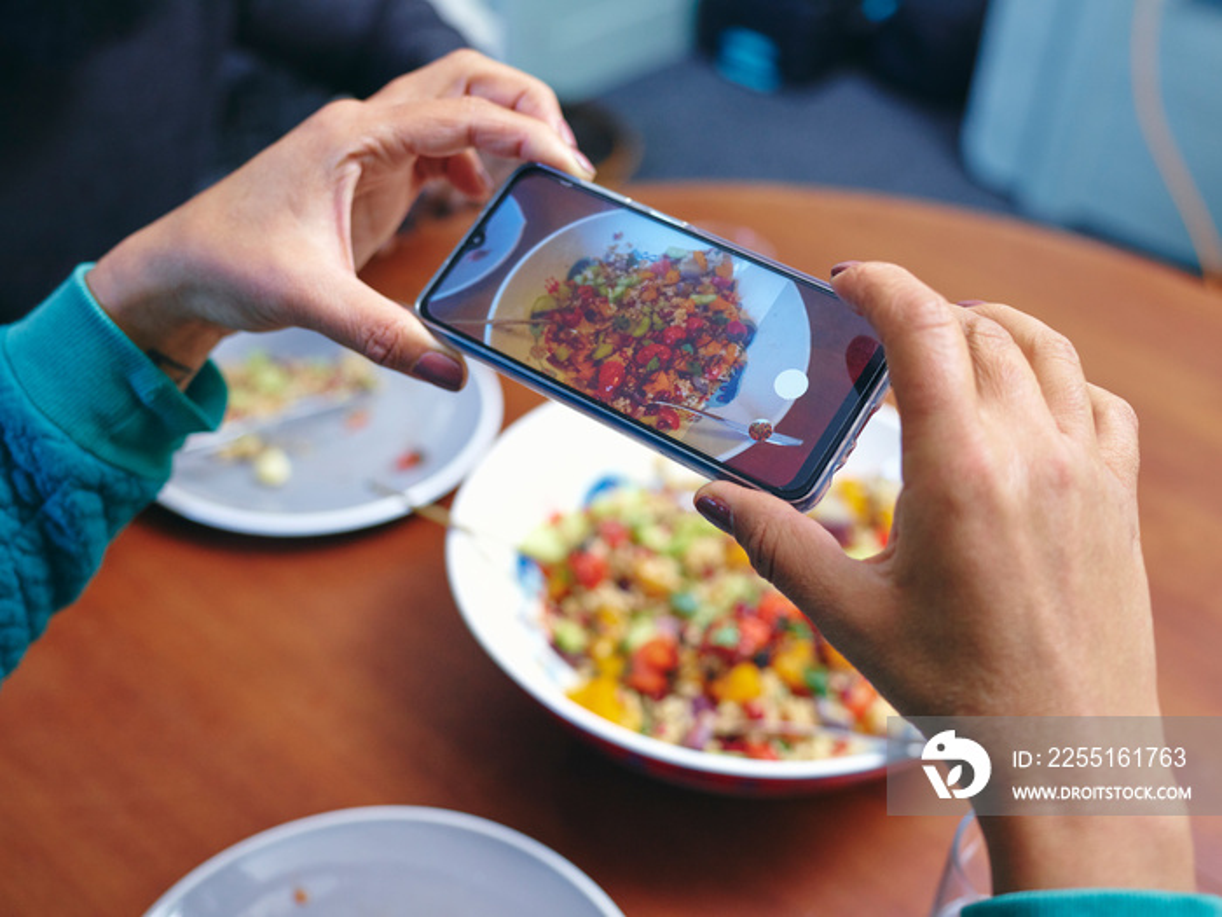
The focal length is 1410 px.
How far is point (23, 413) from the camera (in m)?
0.745
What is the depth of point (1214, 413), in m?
1.034
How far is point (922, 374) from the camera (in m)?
0.561
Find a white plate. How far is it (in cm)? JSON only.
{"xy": [386, 872], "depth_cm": 74.2}
